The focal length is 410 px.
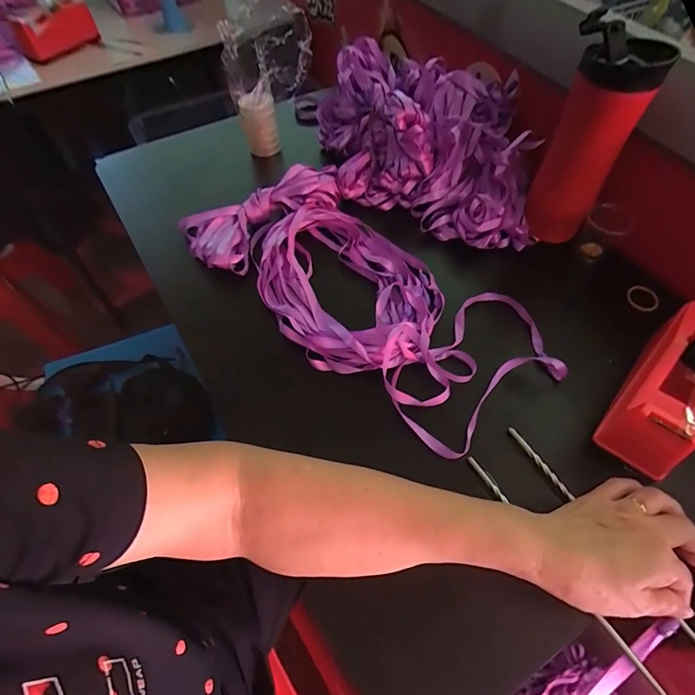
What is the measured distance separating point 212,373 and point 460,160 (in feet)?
1.604

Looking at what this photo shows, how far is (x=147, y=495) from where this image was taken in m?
0.240

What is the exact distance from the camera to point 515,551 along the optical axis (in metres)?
0.261

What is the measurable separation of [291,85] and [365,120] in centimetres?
10.7

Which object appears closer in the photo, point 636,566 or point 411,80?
point 636,566

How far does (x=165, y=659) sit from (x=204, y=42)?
1291mm

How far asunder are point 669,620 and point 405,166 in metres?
0.532

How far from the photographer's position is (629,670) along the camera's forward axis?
10.47 inches

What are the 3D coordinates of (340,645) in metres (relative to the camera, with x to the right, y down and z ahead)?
(-0.007, 0.335, 0.436)

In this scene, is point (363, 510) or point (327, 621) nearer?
point (363, 510)

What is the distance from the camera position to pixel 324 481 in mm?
281

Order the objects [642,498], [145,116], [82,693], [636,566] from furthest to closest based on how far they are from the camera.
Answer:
[145,116] > [642,498] > [636,566] > [82,693]

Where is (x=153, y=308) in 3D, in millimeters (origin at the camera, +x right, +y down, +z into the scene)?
(-763, -147, 1652)

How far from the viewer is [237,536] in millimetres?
282

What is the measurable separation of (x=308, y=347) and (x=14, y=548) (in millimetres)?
278

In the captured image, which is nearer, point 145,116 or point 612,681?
point 612,681

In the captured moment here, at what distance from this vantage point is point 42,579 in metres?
0.203

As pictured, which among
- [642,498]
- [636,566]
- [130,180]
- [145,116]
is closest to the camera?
[636,566]

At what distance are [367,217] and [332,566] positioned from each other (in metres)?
0.472

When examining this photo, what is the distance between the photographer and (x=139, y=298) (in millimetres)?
1621

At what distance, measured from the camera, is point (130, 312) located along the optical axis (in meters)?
1.654

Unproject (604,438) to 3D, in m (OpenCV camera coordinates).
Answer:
(0.226, 0.081, 0.350)

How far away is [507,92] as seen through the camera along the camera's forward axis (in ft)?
1.991
